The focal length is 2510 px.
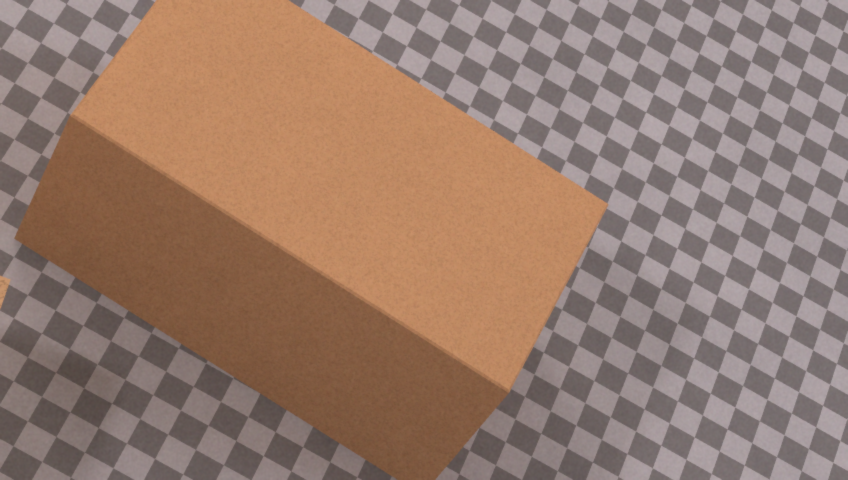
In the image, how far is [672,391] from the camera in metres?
1.05

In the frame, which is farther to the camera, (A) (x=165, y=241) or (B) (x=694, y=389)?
(B) (x=694, y=389)

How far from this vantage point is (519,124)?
3.597 feet

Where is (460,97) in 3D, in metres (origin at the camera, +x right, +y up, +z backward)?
(0.016, 0.062, -1.092)

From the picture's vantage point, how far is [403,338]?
0.92m

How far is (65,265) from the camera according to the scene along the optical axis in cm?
97.2

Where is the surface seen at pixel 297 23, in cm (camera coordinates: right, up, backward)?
(-4.8, 8.3, -96.2)

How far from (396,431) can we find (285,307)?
2.70 inches

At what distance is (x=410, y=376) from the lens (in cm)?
92.9

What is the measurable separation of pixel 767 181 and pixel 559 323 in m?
0.14

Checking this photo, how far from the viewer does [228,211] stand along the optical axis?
90.6 centimetres

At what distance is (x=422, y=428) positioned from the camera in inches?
37.38

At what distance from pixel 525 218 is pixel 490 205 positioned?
0.048 ft

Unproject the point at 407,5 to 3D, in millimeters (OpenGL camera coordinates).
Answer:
(-7, 104, -1108)

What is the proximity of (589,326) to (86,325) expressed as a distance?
218 millimetres

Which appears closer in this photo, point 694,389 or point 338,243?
point 338,243

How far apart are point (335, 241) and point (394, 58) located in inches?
7.54

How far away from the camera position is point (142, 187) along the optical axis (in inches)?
36.05

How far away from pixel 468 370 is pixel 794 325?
234mm

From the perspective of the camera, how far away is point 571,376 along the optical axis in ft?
3.40
